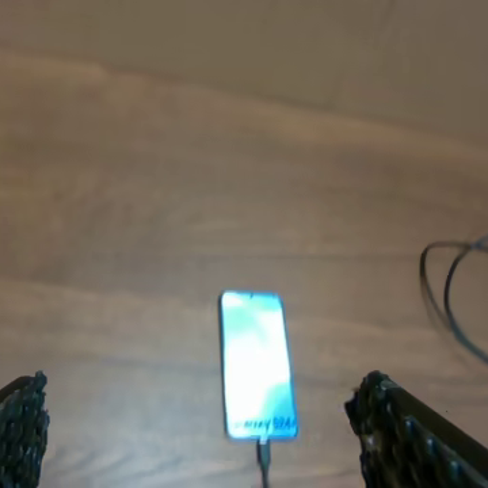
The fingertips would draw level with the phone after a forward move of 305mm.
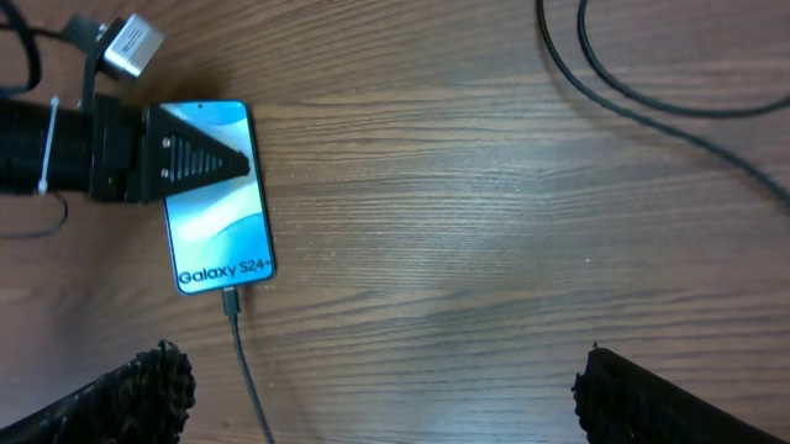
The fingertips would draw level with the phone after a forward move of 226mm.
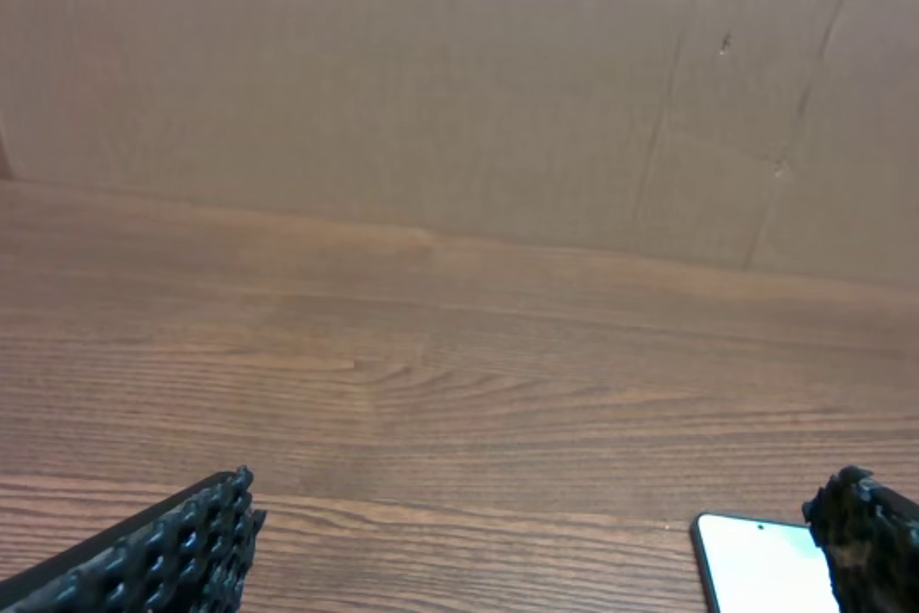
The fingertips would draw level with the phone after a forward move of 134mm.
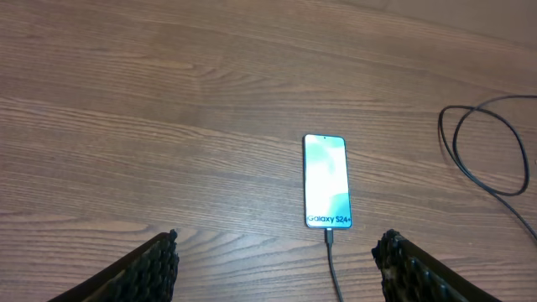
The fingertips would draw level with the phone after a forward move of 296mm.
